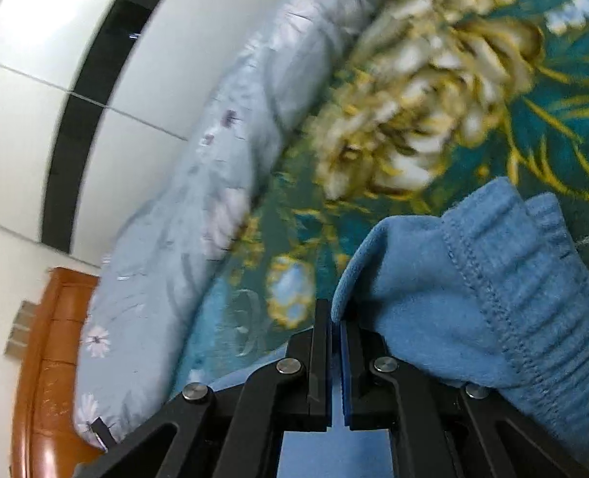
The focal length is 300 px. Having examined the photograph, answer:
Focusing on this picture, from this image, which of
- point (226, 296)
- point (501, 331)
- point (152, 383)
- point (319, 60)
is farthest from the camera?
point (152, 383)

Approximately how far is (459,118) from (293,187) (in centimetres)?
19.8

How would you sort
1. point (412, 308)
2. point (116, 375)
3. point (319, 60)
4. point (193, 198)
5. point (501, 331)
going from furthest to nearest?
point (116, 375), point (193, 198), point (319, 60), point (412, 308), point (501, 331)

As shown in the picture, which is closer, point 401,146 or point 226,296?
point 401,146

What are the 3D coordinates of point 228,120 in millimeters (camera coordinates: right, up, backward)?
(-116, 199, -473)

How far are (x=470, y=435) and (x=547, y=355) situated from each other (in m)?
0.032

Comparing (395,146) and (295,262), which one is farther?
(295,262)

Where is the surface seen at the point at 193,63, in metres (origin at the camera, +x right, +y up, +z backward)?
(-0.571, 0.931, -1.338)

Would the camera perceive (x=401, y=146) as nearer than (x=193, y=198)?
Yes

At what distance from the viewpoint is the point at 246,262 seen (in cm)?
38.2

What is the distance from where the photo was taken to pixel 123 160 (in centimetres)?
151.1

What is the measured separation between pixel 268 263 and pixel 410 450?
284mm

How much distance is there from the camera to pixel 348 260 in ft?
0.701

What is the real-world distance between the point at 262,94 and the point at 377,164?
221mm

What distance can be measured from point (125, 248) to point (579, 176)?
154.9 centimetres

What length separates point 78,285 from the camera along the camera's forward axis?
56.29 inches

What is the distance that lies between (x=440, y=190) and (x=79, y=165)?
1.935 metres

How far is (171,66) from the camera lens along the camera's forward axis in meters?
1.313

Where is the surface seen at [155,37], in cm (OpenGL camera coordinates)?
(-77.6, 104.9, -118.7)

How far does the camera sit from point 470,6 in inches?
6.38

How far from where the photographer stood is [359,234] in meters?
0.210

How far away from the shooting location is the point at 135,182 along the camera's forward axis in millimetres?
1603

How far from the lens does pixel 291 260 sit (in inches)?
11.20
